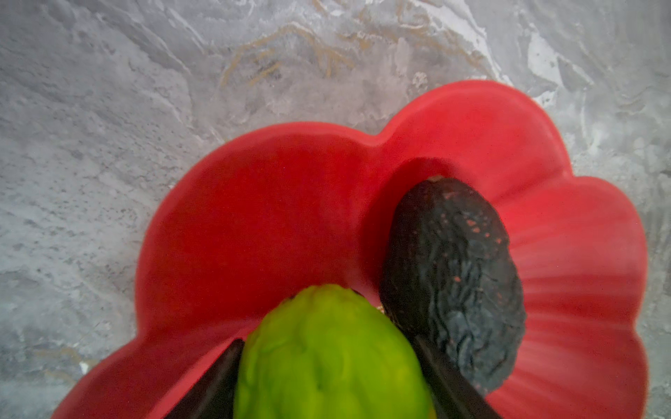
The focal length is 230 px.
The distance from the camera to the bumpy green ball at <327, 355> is 7.0 centimetres.
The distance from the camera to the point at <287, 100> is 11.5 centimetres.
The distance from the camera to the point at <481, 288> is 8.6 centimetres.
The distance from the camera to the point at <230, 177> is 6.9 centimetres.
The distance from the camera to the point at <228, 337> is 10.1 centimetres.
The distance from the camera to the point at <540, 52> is 14.5 centimetres.
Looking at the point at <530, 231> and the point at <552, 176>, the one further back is the point at <530, 231>.
